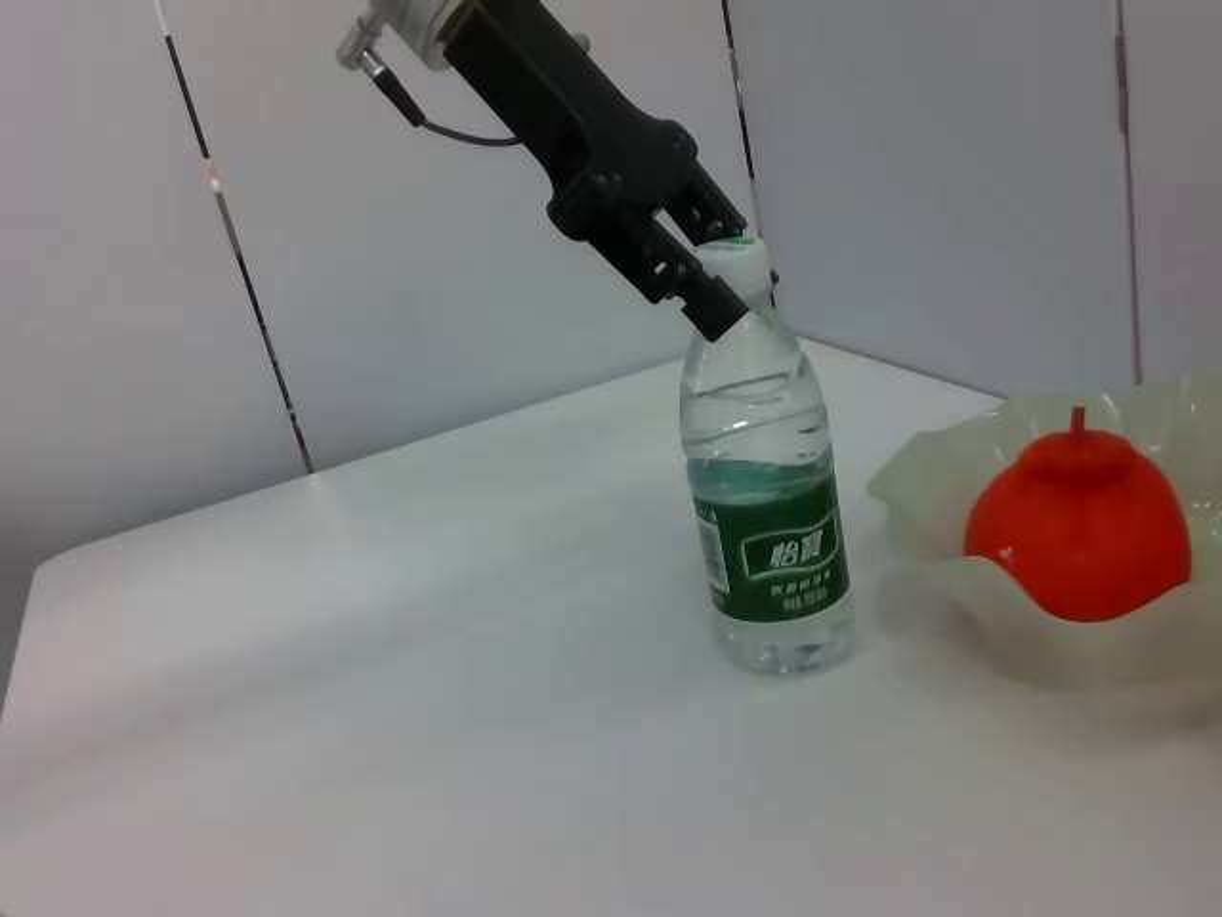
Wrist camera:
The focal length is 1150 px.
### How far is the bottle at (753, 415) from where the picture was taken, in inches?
Looking through the camera, the bottle at (753, 415) is about 17.9 in away.

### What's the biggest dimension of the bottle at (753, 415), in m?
The real-world length of the bottle at (753, 415) comes to approximately 0.182 m.

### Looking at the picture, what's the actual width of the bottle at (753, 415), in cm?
For the bottle at (753, 415), the width is 5.9 cm.

